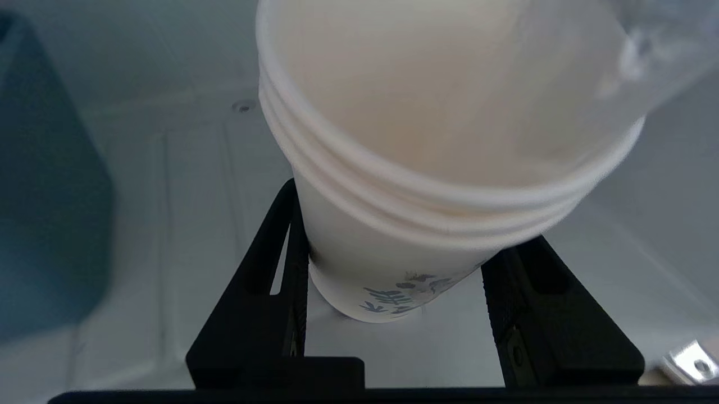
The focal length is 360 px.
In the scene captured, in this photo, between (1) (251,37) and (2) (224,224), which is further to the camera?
(1) (251,37)

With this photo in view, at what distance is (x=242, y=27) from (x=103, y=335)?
16.6 cm

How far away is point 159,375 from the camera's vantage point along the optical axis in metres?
0.134

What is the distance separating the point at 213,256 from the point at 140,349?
43 millimetres

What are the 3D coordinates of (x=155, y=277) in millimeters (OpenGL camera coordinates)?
(-87, -32, -153)

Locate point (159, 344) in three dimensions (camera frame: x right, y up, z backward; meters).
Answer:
(-0.078, -0.055, -0.139)

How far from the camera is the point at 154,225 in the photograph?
6.82 inches

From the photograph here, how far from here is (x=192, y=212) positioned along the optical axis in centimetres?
17.2

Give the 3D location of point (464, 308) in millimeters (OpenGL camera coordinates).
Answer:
(43, -44, -152)

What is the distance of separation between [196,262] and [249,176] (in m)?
0.051

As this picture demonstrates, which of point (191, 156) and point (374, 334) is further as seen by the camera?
point (191, 156)

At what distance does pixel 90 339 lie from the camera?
13.8 centimetres

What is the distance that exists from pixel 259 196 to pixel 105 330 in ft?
0.269

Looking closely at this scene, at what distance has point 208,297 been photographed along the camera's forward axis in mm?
149

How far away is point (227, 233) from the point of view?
16.6 cm

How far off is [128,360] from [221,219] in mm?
66

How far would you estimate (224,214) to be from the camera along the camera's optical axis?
6.78 inches

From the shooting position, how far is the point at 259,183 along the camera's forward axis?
0.604ft

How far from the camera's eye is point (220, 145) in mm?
198

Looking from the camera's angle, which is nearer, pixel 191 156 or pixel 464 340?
pixel 464 340

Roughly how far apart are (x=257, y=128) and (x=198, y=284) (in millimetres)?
94
